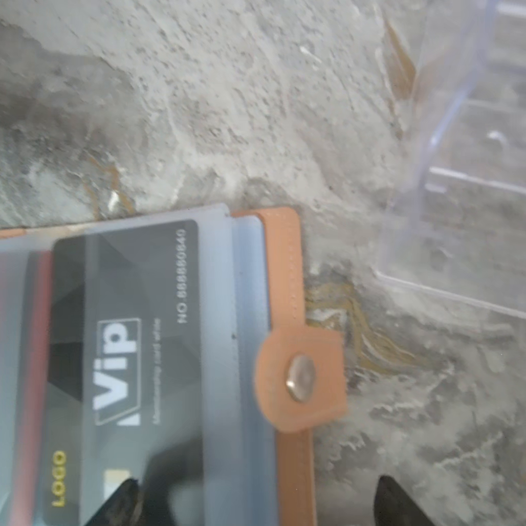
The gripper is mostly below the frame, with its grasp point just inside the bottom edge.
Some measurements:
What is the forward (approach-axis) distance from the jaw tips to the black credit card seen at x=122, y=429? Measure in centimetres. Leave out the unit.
1.5
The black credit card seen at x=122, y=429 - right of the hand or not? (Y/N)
N
